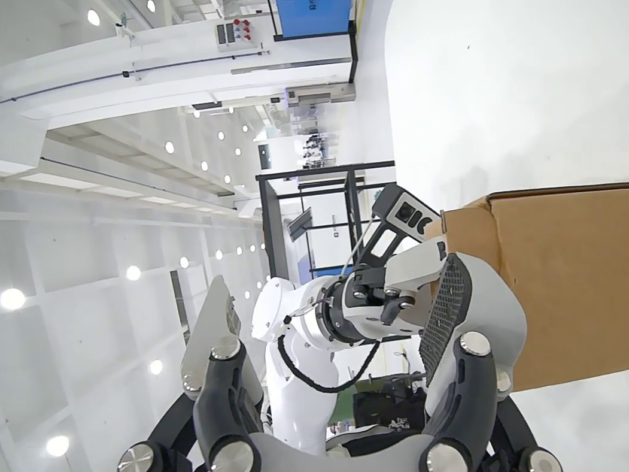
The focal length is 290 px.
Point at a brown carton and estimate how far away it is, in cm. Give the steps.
Pixel: (577, 256)
Endpoints: (546, 188), (576, 379)
Size in the image = √((576 − 546)² + (379 − 188)²) = 193 px
Actual size ≈ 8.7 cm
Depth = focal length × actual size ÷ size in the image = 290 × 8.7 ÷ 193 = 13.1 cm
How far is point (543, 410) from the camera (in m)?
0.21
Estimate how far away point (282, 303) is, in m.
0.31
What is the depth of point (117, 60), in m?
2.96
